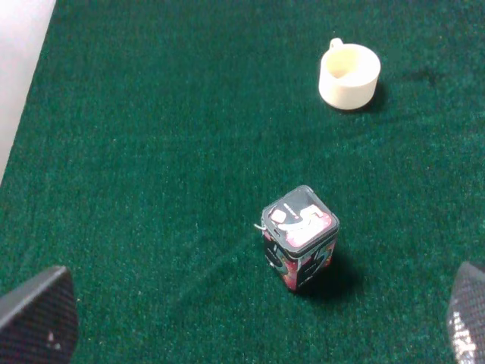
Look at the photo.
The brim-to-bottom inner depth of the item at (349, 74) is 3.2 cm.
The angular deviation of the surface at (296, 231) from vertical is 88°.
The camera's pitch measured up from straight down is 32°.
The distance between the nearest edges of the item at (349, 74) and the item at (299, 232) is 14.6 cm.
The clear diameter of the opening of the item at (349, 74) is 4.9 cm.
